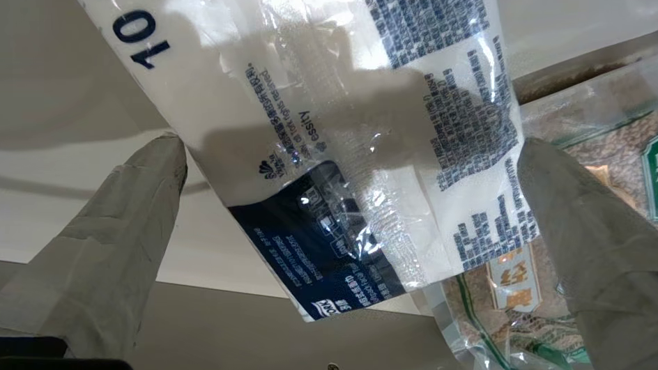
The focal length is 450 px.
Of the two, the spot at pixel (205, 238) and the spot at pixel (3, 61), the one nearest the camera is the spot at pixel (3, 61).
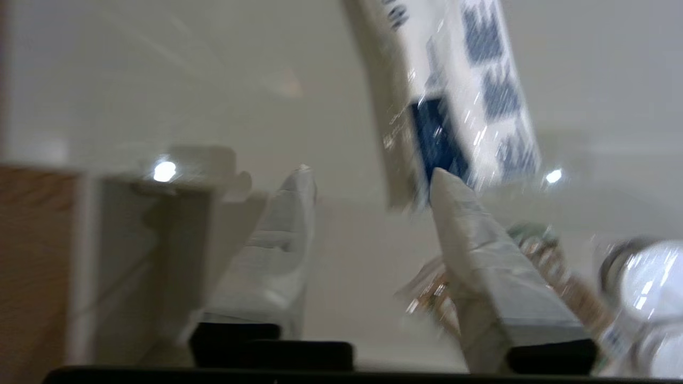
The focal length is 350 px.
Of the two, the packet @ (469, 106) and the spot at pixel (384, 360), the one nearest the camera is the packet @ (469, 106).
